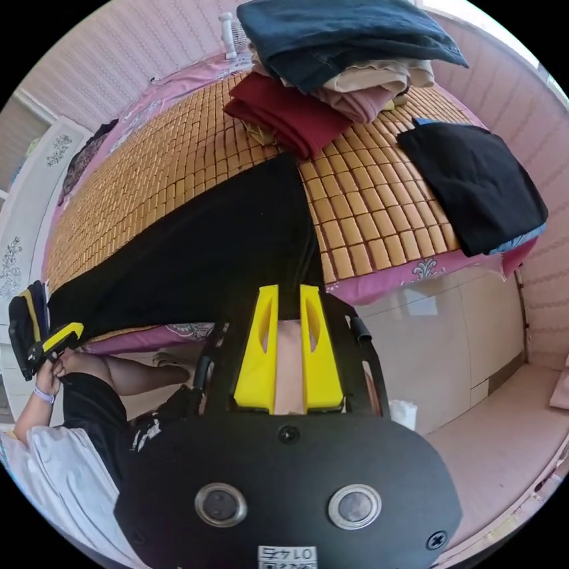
From this vantage point, how far off is the point at (249,206)? Measure in m.
0.307 m.
Is the camera closer to the mat at (369,214) than to the pants at (202,254)?
Yes.
The point at (192,214) or the point at (452,329): which one is farther away from the camera?
The point at (452,329).
